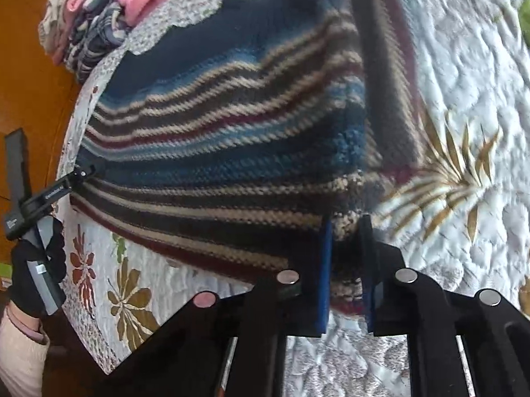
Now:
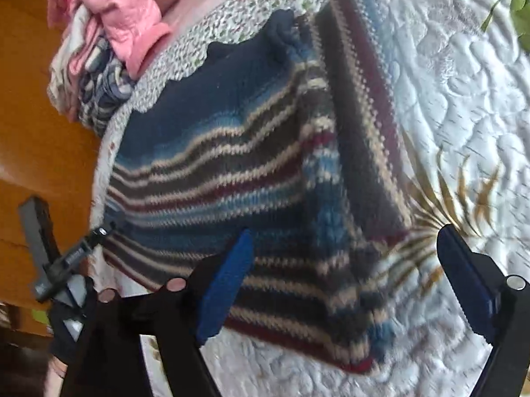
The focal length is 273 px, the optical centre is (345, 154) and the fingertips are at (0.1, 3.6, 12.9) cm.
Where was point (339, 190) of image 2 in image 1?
[364, 115]
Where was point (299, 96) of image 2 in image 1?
[330, 35]
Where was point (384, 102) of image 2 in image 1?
[410, 56]
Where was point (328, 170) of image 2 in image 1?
[358, 94]
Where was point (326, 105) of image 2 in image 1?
[357, 45]
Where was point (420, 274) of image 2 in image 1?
[423, 217]
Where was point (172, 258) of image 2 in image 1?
[150, 196]
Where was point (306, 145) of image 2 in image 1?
[335, 71]
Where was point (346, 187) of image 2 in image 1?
[370, 116]
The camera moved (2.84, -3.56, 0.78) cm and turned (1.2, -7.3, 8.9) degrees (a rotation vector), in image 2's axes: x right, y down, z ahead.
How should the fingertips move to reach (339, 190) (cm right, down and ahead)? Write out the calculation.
Match in image 1: (364, 115)
Lens distortion: small
Without the rotation = (364, 115) rotated by (-1.2, 7.3, -8.9) degrees = (393, 115)
Parallax in y = 115 - 190 = -75 px
Pixels from centre = 115 - 154 = -39 px
Depth = (focal length * move down - pixels from centre * move ahead) / parallax = (273 * (-3.56) - (-39) * 0.78) / (-75) = (-971.88 - (-30.42)) / (-75) = -941.46 / (-75) = 12.6 cm
Right of the camera = (x - centre x) * depth / focal length = (339 - 345) * 12.6 / 273 = -0.3 cm
Down from the camera = (y - centre y) * depth / focal length = (190 - 154) * 12.6 / 273 = 1.7 cm
Offset = (right, down, depth) - fingertips = (-0.3, 1.7, 12.6) - (0.1, 3.6, 12.9) = (-0.4, -1.9, -0.3) cm
Between the fingers? no
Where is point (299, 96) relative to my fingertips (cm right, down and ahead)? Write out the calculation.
Match in image 1: (330, 35)
Lens distortion: small
Without the rotation = (330, 35) rotated by (-1.2, 7.3, -8.9) degrees = (347, 43)
Parallax in y = 43 - 96 = -53 px
Pixels from centre = 43 - 154 = -111 px
Depth = (focal length * move down - pixels from centre * move ahead) / parallax = (273 * (-3.56) - (-111) * 0.78) / (-53) = (-971.88 - (-86.58)) / (-53) = -885.3 / (-53) = 16.7 cm
Right of the camera = (x - centre x) * depth / focal length = (299 - 345) * 16.7 / 273 = -2.8 cm
Down from the camera = (y - centre y) * depth / focal length = (96 - 154) * 16.7 / 273 = -3.5 cm
Offset = (right, down, depth) - fingertips = (-2.8, -3.5, 16.7) - (0.1, 3.6, 12.9) = (-2.9, -7.1, 3.8) cm
Between the fingers? no
